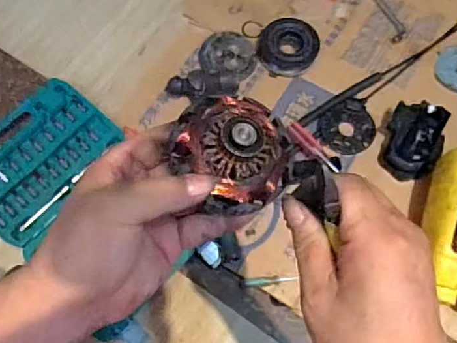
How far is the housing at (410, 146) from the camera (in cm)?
81.4
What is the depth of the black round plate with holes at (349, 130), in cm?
84.9
